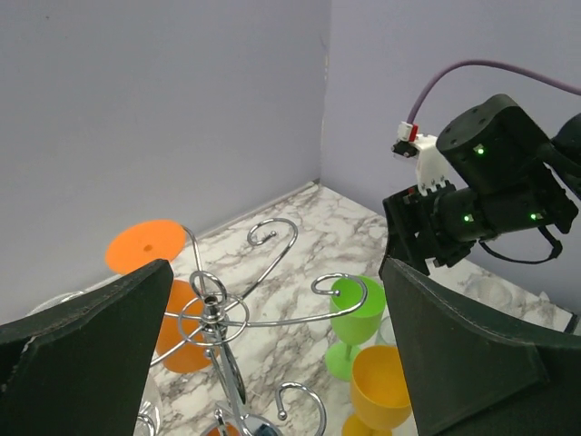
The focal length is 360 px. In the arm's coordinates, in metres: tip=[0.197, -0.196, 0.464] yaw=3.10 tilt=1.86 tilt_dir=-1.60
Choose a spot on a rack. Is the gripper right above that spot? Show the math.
Rack: pixel (219, 308)
Going straight down, the gripper lands: below the picture
Error right in the picture ≈ -0.050 m
Error up in the picture ≈ 0.084 m
Picture right, in the arm's axes = (cos(yaw), sin(yaw)) = (cos(3.10), sin(3.10)) = (-0.999, 0.042)
Picture up, in the arm's axes = (-sin(yaw), cos(yaw)) = (-0.042, -0.999)
Move = error right × picture right + error up × picture up = -0.050 × (-0.999, 0.042) + 0.084 × (-0.042, -0.999) = (0.046, -0.086) m
New position = tip + move = (0.197, -0.196) + (0.046, -0.086) = (0.243, -0.282) m
Length of the move = √(0.046² + (-0.086)²) = 0.098 m
Lined up (within 0.02 m)? 0.098 ≥ 0.02, so no
